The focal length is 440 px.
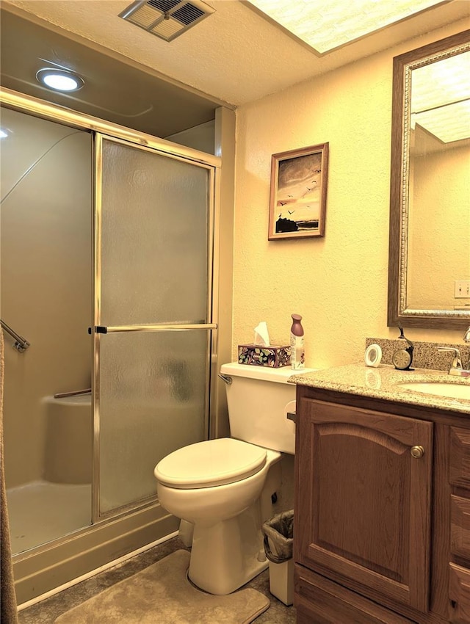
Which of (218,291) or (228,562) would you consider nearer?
(228,562)

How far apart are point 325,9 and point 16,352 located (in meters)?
2.30

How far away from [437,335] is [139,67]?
1.69 meters

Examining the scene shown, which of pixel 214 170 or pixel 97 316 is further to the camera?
pixel 214 170

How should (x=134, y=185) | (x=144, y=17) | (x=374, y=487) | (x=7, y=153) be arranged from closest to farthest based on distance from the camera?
(x=374, y=487) → (x=144, y=17) → (x=134, y=185) → (x=7, y=153)

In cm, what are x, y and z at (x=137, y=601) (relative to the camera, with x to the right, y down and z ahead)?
(-37, 109, 167)

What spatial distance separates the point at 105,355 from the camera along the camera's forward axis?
1942mm

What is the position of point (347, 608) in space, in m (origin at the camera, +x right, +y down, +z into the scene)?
(0.34, 0.89, 1.32)

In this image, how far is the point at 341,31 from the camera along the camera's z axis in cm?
172

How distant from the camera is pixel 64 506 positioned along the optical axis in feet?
7.52

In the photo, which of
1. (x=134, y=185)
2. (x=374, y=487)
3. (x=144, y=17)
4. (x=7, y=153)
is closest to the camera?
(x=374, y=487)

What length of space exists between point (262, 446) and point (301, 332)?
545mm

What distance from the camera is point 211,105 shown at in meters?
2.34

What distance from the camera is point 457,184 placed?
1638mm

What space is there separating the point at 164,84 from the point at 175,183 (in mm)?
452

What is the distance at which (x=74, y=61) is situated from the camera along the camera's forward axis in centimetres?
189

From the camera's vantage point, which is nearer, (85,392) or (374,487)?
(374,487)

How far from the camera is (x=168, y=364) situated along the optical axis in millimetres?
2197

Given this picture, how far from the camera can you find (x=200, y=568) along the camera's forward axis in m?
1.77

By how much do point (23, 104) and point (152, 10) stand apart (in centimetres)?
58

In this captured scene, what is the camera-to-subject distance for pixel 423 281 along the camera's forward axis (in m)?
1.71

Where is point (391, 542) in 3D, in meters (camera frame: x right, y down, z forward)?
(0.43, 0.64, 1.23)

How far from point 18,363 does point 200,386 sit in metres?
1.10
